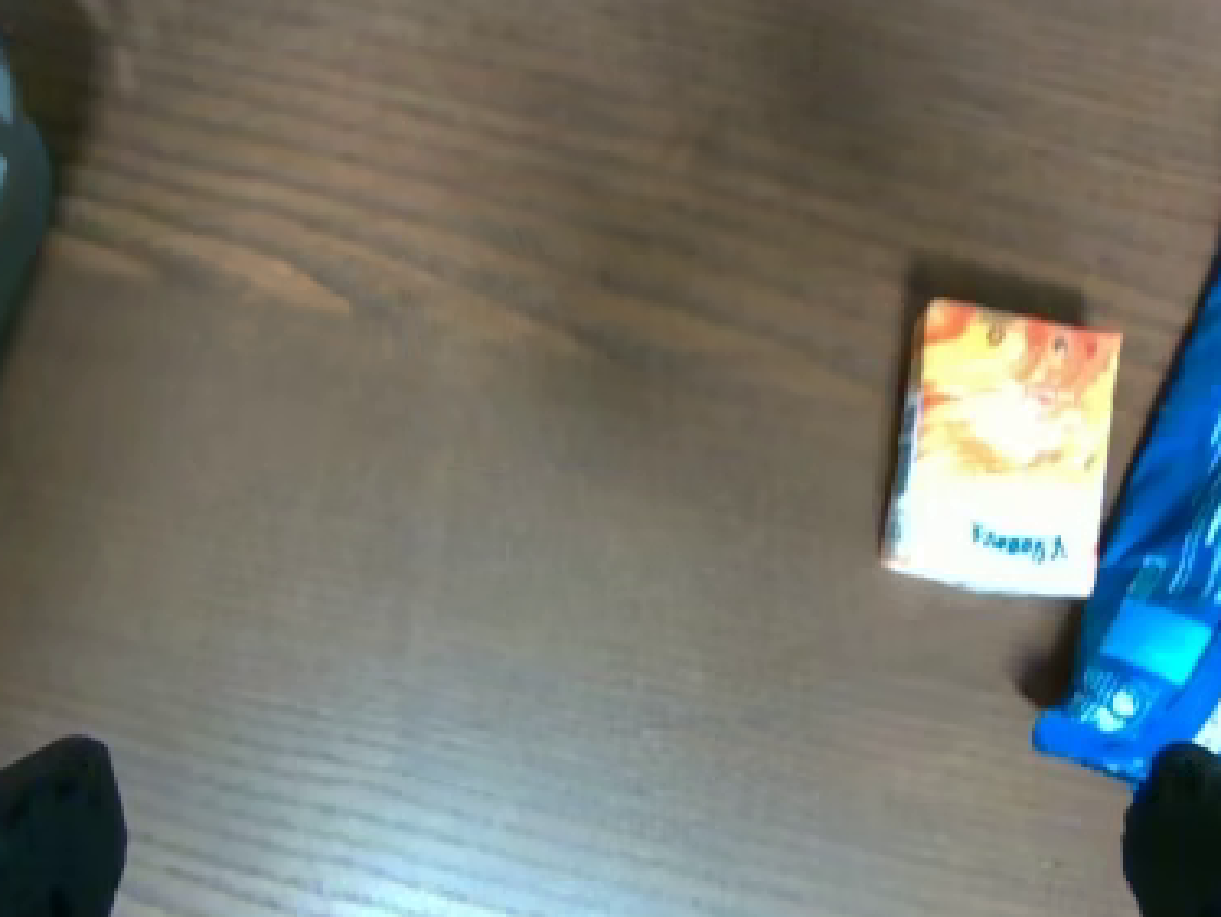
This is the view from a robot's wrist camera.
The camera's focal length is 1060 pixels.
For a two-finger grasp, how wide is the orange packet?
About 54 millimeters
